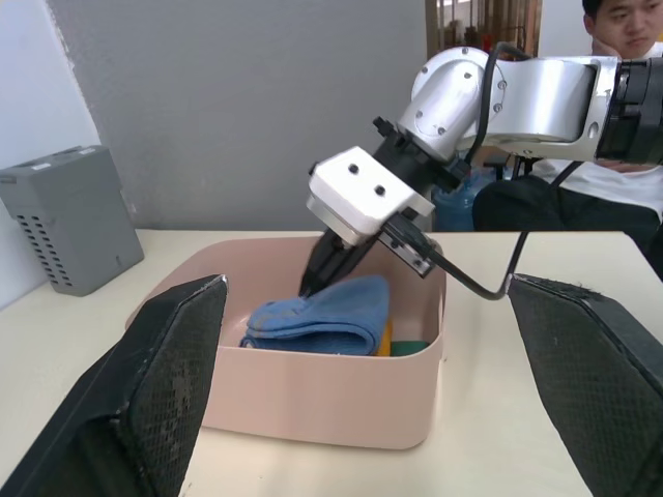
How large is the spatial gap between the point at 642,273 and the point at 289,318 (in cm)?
38.1

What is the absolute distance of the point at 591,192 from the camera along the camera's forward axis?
1.022 meters

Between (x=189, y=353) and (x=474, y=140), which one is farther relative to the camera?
(x=474, y=140)

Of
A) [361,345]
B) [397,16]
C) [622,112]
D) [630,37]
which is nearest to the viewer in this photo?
[622,112]

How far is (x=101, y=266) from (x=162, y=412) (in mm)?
613

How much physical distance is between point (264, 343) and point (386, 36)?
1.408ft

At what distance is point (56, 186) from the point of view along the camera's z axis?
53.0 cm

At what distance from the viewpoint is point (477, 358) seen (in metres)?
0.351

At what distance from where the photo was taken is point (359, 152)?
0.244 m

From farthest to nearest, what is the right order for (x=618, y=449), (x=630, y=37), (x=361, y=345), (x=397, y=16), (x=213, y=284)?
1. (x=630, y=37)
2. (x=397, y=16)
3. (x=361, y=345)
4. (x=213, y=284)
5. (x=618, y=449)

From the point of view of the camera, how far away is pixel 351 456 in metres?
0.289

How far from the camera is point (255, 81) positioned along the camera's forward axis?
604 mm

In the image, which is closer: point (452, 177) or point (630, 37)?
point (452, 177)

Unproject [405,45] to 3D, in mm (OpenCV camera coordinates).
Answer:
(97, -263, 532)

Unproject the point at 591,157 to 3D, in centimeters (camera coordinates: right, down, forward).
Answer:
(16.6, -5.6, 25.8)

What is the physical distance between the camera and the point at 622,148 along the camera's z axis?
0.824 ft

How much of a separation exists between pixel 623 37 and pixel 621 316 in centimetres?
123.4

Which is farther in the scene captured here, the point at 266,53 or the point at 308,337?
the point at 266,53

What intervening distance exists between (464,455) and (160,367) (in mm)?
272

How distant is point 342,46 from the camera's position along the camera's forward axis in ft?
1.808

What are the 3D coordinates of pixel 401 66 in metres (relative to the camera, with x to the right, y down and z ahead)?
(0.094, -0.240, 0.546)

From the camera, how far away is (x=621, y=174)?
100.1cm

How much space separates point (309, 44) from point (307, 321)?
0.420 m
